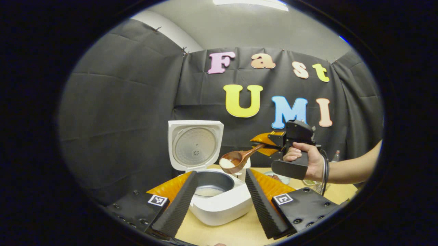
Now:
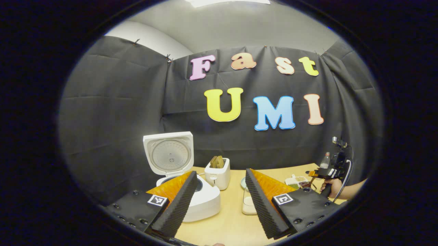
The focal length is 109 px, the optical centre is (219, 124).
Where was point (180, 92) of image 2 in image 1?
[197, 84]
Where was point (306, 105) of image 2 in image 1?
[317, 108]
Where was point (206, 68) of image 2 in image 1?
[226, 64]
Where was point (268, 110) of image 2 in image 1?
[285, 109]
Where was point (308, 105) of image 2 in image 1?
[319, 108]
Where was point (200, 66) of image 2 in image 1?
[219, 60]
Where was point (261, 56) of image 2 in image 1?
[279, 58]
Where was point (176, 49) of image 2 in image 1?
[190, 43]
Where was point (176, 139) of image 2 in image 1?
[206, 128]
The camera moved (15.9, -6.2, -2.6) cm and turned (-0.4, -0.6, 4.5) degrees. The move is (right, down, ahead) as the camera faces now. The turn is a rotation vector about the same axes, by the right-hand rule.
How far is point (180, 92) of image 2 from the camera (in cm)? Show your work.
Same point in image 1: (197, 84)
Lens distortion: too large to triangulate
Depth by eye ≈ 106.9 cm
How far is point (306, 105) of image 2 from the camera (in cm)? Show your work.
Same point in image 1: (317, 108)
Lens distortion: too large to triangulate
Depth by eye ≈ 71.9 cm
